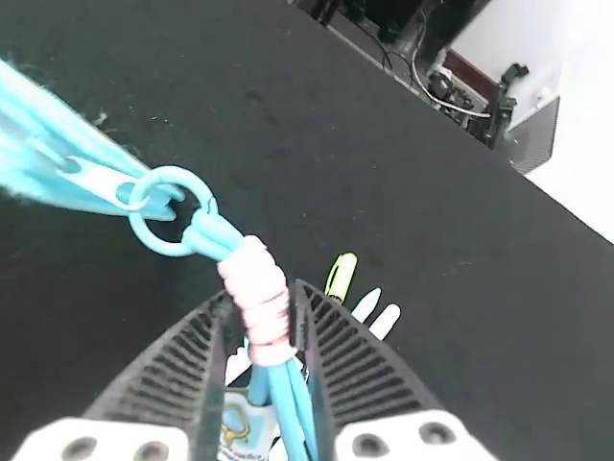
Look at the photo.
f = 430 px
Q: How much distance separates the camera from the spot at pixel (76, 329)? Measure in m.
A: About 0.254 m from the camera.
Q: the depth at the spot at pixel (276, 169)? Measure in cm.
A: Roughly 34.4 cm from the viewpoint.
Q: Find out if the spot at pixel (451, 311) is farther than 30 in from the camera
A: Nope
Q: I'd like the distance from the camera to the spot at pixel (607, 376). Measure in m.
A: 0.374 m or so.
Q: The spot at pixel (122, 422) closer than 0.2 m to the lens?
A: Yep
